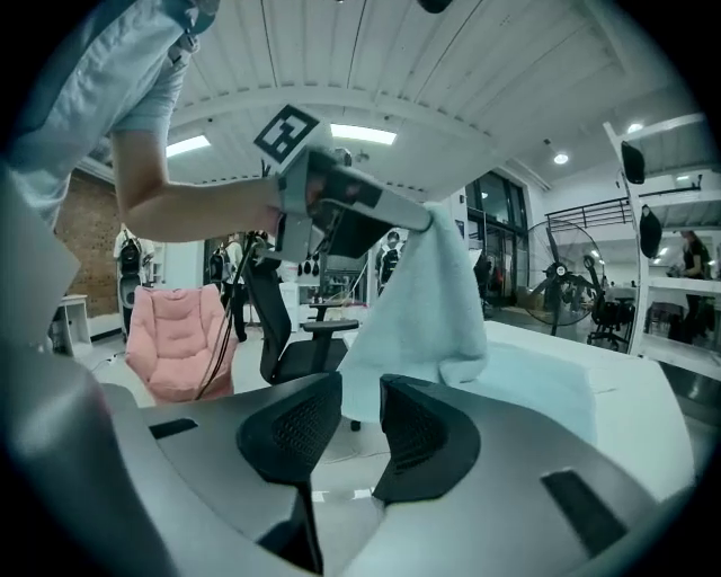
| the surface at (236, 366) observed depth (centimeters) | 141.1 |
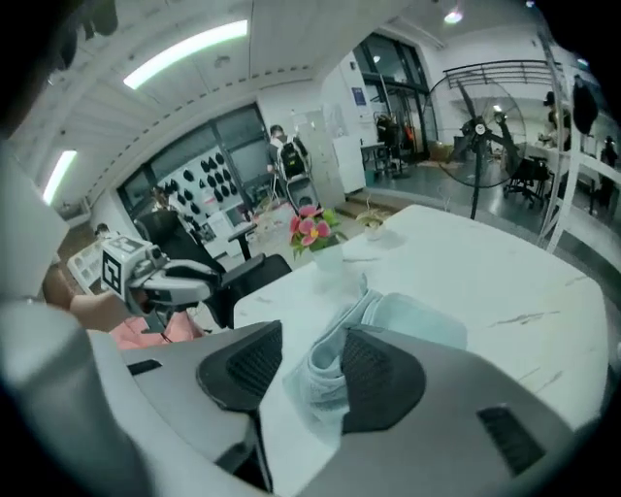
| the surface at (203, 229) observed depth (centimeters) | 275.1 |
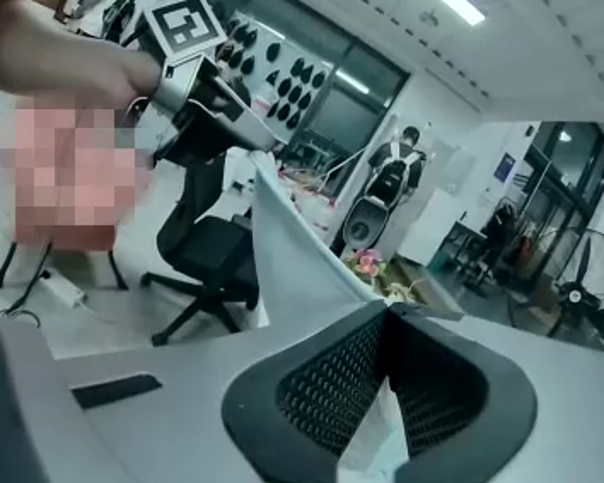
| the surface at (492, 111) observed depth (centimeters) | 260.4 |
